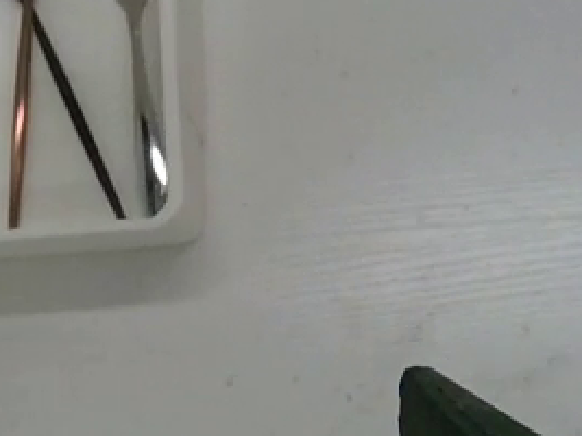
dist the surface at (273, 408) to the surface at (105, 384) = 3.4 inches
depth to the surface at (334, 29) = 18.3 inches
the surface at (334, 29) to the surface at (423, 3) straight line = 1.9 inches
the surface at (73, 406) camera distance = 16.9 inches
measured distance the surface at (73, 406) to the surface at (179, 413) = 2.2 inches
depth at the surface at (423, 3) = 18.2 inches
